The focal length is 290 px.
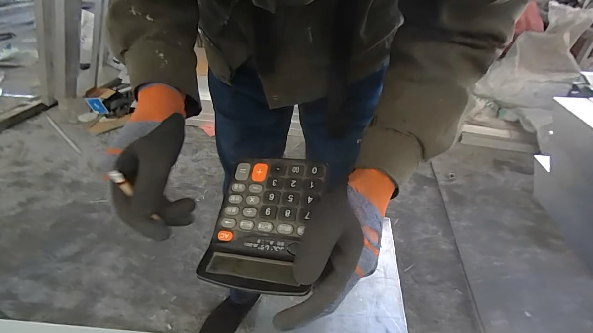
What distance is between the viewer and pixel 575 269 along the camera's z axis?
1076 millimetres

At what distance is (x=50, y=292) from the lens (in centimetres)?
97.0

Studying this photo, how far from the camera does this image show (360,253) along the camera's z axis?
0.25 m

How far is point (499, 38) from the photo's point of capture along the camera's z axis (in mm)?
303

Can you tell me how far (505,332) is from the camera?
2.778 feet

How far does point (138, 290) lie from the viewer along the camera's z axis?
961mm

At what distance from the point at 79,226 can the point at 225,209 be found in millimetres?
1227

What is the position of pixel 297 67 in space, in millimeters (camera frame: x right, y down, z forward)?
(2, -158, 463)

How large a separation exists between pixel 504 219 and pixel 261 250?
50.05 inches

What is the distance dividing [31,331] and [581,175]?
0.66m

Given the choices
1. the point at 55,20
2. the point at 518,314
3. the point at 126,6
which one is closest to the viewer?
the point at 126,6

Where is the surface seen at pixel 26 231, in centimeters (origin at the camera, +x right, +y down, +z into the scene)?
(-106.6, 25.7, 114.1)

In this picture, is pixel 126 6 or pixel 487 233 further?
pixel 487 233

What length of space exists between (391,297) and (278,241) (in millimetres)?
139

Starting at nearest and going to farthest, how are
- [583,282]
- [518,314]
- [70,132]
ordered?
[518,314] < [583,282] < [70,132]

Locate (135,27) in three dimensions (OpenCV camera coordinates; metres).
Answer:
(-0.180, -0.155, 0.323)

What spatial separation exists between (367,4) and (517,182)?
1.39 metres

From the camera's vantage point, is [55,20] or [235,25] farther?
[55,20]

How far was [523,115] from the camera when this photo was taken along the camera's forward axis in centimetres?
155.0

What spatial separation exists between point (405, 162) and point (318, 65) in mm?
240

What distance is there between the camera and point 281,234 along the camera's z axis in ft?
0.95

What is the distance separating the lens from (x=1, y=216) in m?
1.22
